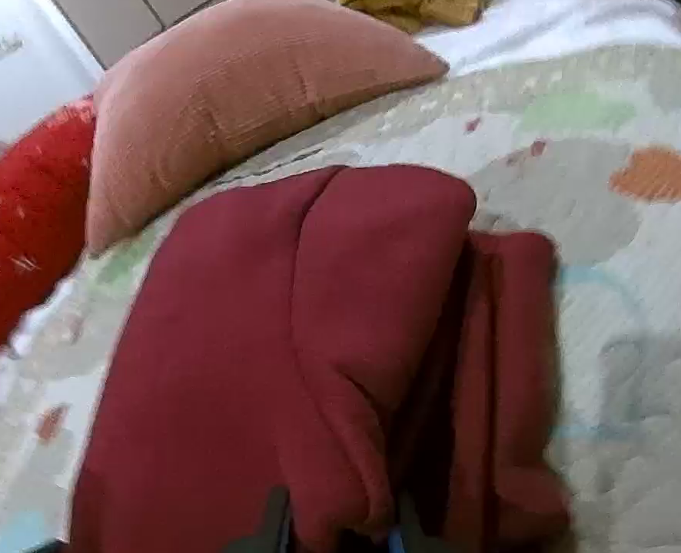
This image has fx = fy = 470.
**Which is farther from the spot the photo was taken from, the spot at pixel (68,384) or the spot at pixel (76,197)? Tell me briefly.**
Looks like the spot at pixel (76,197).

**Say the depth of the spot at pixel (68,127). Tell me briefly.**
Approximately 64.6 centimeters.

**Assess if the spot at pixel (458,422) is at a larger distance from the camera than the spot at pixel (171,54).**
no

**Looking at this photo, is the spot at pixel (581,393) farther from the camera than the spot at pixel (464,475)?**
yes

**Determine the distance from the spot at pixel (68,384) to the spot at pixel (458,422). Tell me briefly.**
About 35.3 centimeters.

**How much is the distance from the spot at pixel (68,127) to the spot at pixel (76,197)? Tell me briefly.**
It comes to 15.2 centimeters.

